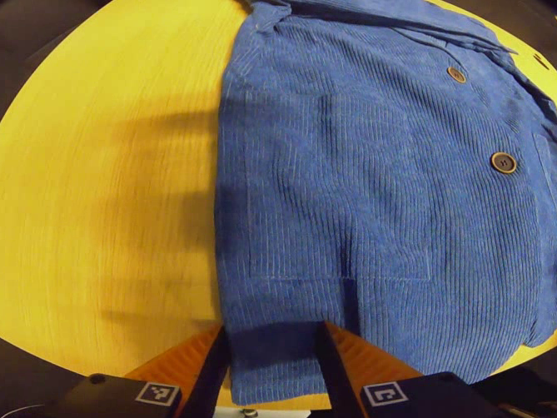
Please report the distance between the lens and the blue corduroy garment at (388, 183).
Roughly 6in

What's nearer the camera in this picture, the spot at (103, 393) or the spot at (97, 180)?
The spot at (103, 393)

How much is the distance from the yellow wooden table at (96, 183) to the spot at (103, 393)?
Roughly 6in

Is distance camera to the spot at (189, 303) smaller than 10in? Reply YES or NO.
YES

